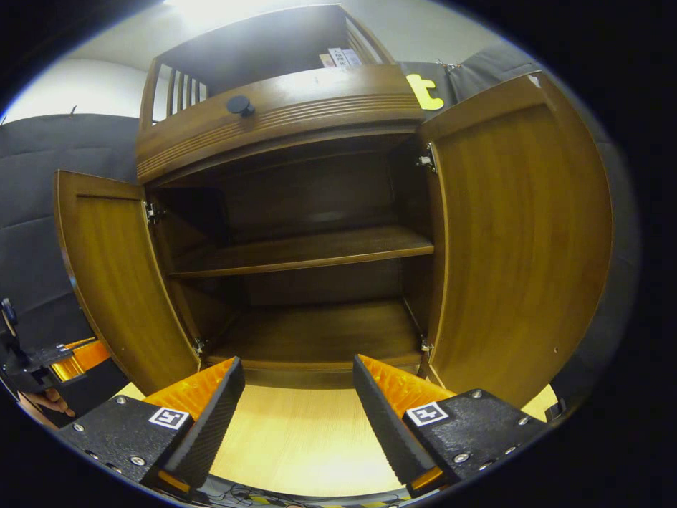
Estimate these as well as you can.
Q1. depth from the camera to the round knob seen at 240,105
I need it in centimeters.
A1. 26.3 cm from the camera.

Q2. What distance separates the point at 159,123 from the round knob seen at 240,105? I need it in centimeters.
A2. It comes to 22.6 cm.

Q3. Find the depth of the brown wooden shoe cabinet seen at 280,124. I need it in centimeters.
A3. Depth: 30.2 cm.

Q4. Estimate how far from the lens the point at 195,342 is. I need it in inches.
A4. About 17.9 in.

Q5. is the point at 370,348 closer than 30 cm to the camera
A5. No.

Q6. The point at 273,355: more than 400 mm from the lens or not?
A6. Yes.

